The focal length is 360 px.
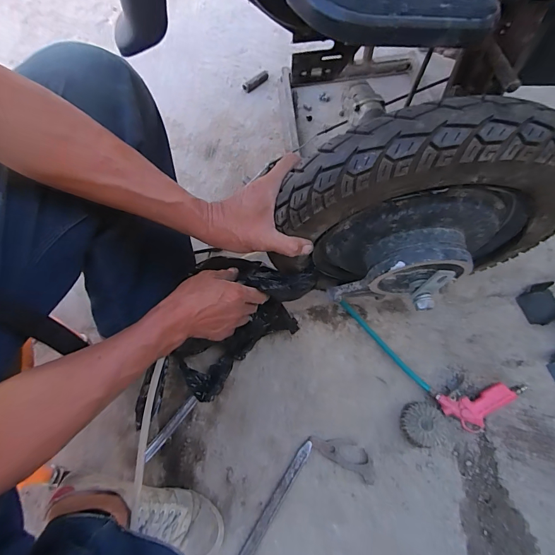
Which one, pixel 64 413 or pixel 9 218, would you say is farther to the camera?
pixel 9 218

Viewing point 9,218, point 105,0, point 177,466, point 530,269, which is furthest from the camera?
point 105,0

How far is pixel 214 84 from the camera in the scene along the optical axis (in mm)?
1054

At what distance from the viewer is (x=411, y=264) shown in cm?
42.7

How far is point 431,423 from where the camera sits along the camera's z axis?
0.61 m

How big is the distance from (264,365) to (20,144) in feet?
1.70

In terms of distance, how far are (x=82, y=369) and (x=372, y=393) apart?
49.2 cm

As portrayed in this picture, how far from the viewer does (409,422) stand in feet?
2.02

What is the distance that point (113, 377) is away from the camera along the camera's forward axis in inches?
14.80

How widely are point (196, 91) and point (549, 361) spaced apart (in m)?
1.07

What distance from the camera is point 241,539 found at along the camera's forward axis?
58.8 centimetres

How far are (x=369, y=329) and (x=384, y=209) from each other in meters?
0.36

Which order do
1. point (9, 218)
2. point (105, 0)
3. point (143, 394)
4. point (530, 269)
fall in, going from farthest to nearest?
point (105, 0) > point (530, 269) > point (143, 394) > point (9, 218)

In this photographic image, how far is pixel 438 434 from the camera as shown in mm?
612

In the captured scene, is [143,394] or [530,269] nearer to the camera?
[143,394]

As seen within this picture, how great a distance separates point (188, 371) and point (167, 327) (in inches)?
10.01

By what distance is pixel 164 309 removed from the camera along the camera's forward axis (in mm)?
439

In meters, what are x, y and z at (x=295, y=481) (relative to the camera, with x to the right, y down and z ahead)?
(0.030, 0.351, 0.618)

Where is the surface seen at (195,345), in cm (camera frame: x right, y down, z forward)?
(-14.5, 12.1, 63.6)

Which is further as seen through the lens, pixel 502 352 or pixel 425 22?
pixel 502 352

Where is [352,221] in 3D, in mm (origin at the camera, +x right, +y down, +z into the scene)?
(91, -67, 443)

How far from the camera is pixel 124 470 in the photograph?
0.64m

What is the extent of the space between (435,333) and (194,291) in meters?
0.48
